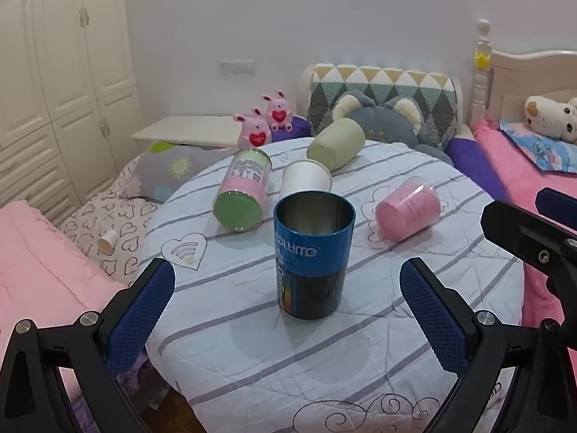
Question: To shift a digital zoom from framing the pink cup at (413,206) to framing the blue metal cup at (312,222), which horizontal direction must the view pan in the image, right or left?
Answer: left

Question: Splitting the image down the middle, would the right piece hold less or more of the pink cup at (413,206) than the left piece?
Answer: more

